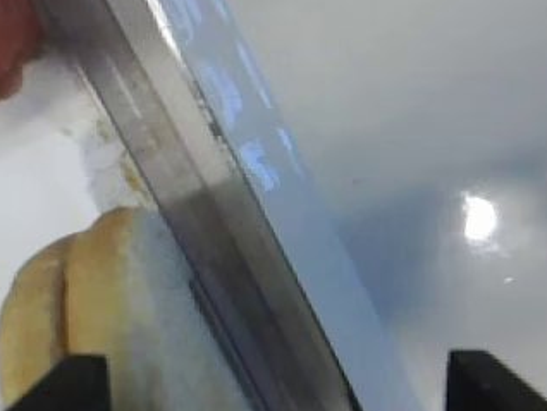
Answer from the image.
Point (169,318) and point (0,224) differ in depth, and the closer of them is point (169,318).
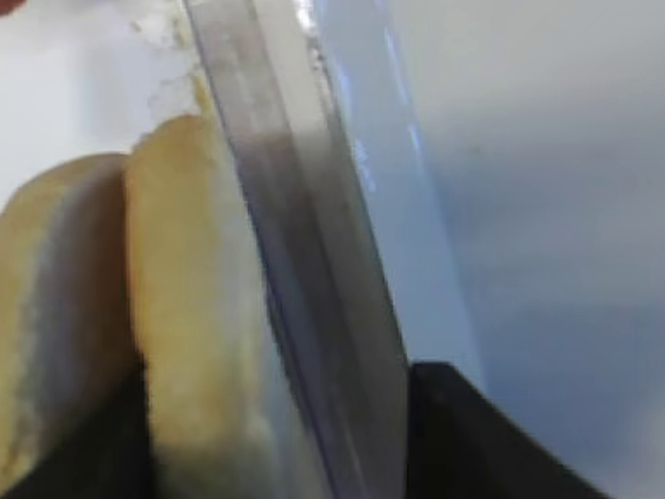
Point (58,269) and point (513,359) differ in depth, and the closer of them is point (58,269).
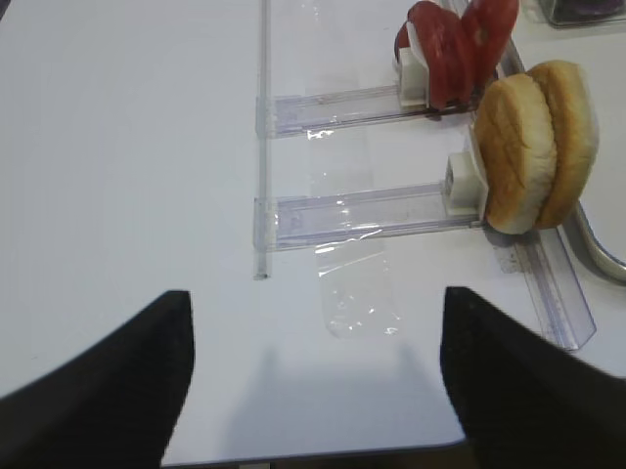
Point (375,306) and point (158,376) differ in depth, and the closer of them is point (158,376).
